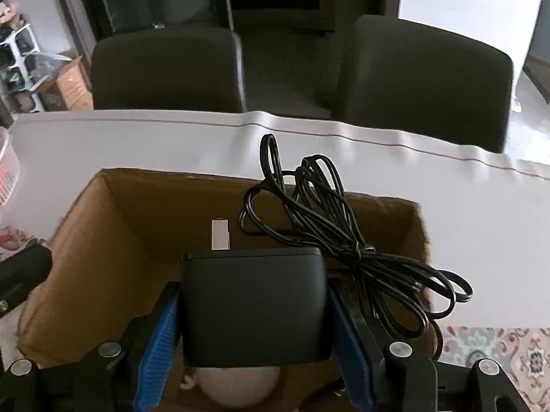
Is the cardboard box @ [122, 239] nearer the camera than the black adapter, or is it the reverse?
The black adapter.
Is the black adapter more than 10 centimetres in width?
No.
